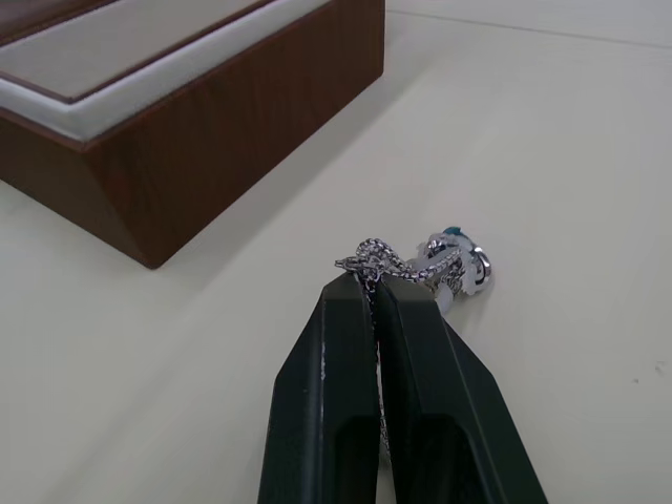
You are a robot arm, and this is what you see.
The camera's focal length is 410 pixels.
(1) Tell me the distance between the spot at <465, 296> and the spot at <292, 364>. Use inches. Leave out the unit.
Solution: 2.9
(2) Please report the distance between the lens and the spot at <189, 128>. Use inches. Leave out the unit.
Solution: 5.3
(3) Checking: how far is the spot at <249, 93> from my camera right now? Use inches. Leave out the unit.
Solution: 5.9
